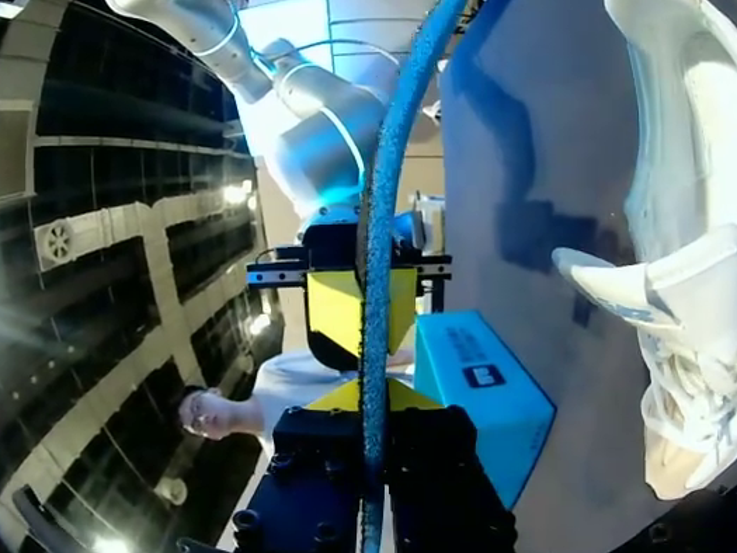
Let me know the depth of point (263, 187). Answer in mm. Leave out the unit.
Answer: 2218
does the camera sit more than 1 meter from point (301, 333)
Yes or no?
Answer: Yes
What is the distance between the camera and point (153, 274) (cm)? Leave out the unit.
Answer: 331.3
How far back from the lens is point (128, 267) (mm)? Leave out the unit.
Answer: 2853
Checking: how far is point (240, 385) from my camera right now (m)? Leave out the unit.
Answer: 5.242
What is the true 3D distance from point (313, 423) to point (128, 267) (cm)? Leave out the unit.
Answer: 410.9
